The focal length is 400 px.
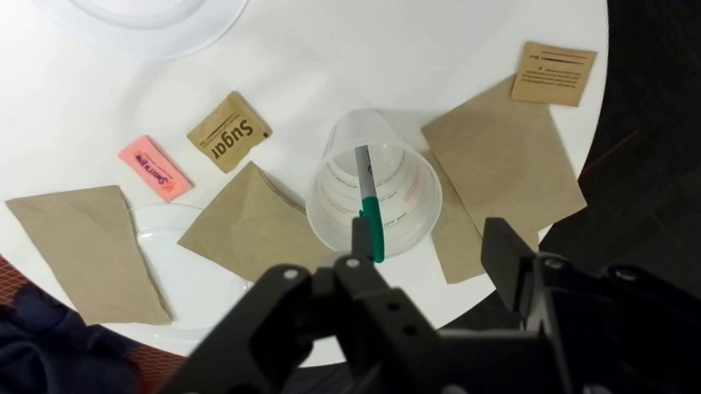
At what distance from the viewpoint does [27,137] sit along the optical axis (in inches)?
13.83

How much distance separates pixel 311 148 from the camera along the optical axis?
36.8 cm

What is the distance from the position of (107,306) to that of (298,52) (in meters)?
0.343

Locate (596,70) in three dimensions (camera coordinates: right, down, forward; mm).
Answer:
(209, -110, 347)

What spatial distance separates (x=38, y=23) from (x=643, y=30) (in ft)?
4.204

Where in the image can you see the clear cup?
(421, 205)

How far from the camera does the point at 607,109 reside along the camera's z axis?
3.786 feet

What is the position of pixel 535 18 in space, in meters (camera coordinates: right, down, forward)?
(0.145, -0.144, 0.322)

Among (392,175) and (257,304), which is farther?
(392,175)

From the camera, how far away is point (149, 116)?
13.67 inches

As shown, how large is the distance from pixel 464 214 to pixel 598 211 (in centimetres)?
115.4

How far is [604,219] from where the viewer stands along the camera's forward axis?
1344 millimetres

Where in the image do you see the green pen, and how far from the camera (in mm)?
(371, 207), 305 mm

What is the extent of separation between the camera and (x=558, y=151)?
0.379 metres

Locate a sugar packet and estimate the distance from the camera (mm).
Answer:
(230, 131), 352 mm

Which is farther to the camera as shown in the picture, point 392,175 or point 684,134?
point 684,134

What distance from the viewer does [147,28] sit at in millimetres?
312

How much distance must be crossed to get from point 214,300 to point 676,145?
1.396 meters

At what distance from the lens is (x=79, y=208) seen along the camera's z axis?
384mm

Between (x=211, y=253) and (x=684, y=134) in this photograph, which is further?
(x=684, y=134)
